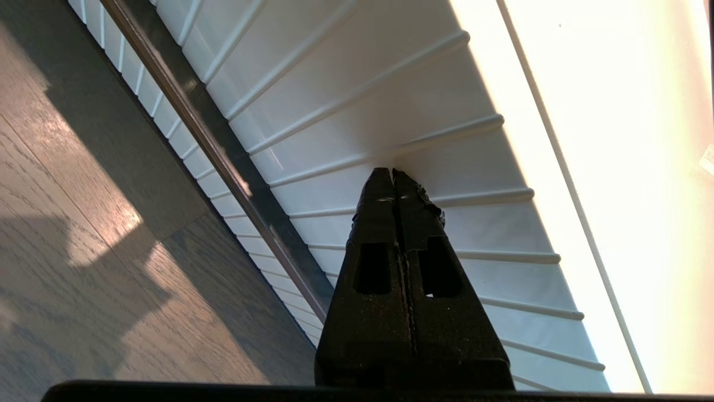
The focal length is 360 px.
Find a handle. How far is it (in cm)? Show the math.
Pixel: (223, 151)
Opposite edges: (211, 161), (239, 141)
Span in pixels = sqrt((239 - 211)^2 + (161 - 141)^2) = 34 px
Physical span: about 1.9 cm
Depth = focal length * physical span / span in pixels = 360 * 1.9 / 34 = 20.1 cm
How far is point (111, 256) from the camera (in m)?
0.384
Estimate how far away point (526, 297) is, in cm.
11.8
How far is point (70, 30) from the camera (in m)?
0.378
